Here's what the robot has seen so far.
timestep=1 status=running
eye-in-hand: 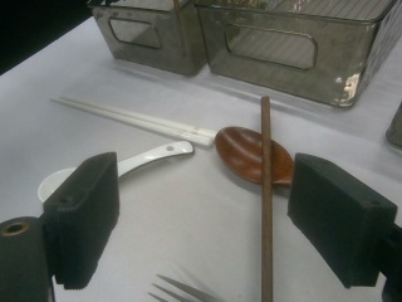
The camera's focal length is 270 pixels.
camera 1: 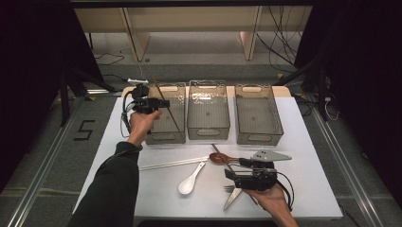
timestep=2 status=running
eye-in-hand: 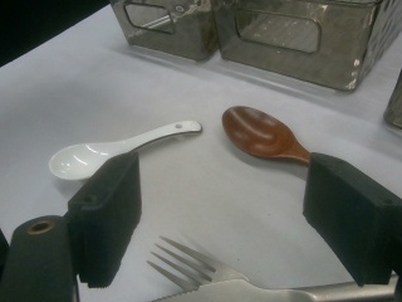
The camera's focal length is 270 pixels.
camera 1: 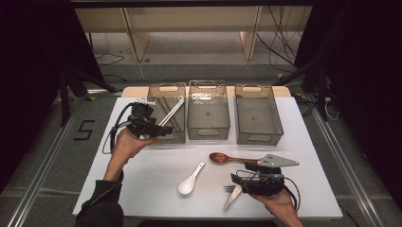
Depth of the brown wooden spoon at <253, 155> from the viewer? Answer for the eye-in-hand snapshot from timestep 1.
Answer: Roughly 20.5 cm from the viewpoint.
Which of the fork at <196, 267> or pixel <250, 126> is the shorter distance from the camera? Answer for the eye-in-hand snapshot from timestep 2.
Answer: The fork at <196, 267>, it seems.
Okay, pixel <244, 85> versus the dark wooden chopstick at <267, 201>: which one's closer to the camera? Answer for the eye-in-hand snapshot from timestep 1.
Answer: The dark wooden chopstick at <267, 201> is closest.
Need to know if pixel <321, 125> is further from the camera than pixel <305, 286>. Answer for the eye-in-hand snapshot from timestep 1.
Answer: Yes.
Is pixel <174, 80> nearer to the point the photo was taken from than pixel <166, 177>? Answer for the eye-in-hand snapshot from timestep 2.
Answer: No.
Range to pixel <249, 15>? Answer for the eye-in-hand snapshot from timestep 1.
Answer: About 22.5 cm.
